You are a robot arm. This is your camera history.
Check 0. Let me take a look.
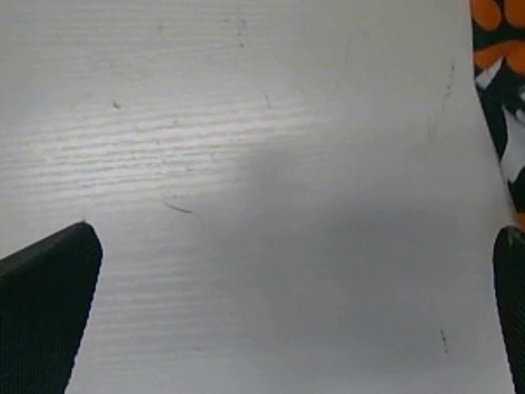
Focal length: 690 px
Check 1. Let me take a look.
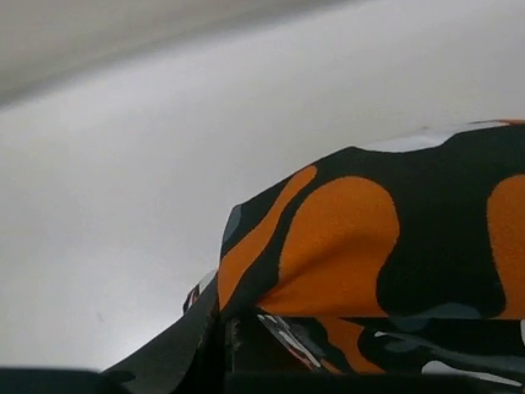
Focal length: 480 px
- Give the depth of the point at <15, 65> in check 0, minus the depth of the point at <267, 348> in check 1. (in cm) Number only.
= 24.4
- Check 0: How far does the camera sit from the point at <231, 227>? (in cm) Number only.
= 33.7
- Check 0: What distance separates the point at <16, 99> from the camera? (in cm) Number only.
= 33.3
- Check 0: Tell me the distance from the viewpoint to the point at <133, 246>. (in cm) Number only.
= 33.7
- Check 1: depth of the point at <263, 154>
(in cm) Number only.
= 53.4
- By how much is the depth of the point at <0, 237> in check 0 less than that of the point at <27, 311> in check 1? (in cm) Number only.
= 17.7
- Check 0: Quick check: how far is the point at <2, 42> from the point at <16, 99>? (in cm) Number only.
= 2.8
